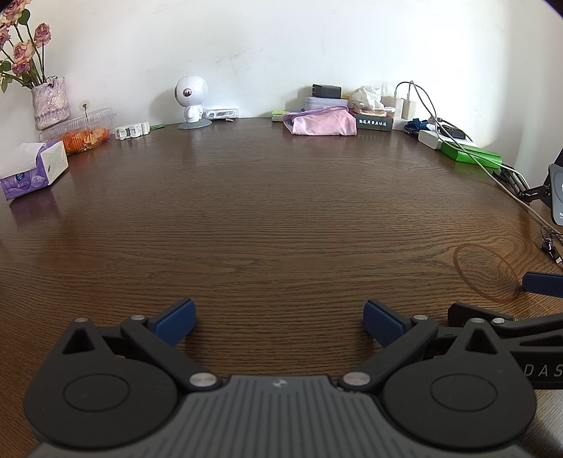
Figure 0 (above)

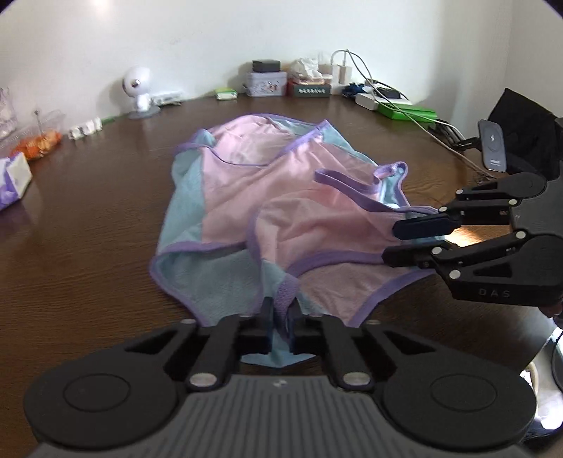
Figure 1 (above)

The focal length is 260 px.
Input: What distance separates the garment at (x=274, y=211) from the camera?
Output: around 230 mm
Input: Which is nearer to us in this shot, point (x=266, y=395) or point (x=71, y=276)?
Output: point (x=266, y=395)
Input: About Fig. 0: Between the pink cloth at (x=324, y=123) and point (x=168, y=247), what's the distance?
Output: around 393 mm
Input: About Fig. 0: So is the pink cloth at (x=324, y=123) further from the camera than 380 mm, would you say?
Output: yes
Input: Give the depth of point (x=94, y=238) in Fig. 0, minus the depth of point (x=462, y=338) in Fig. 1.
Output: 53 mm
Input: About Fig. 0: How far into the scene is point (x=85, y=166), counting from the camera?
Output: around 399 mm
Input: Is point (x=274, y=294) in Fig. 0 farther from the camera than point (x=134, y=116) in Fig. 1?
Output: no
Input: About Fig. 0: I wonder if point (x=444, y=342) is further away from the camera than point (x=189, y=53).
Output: no
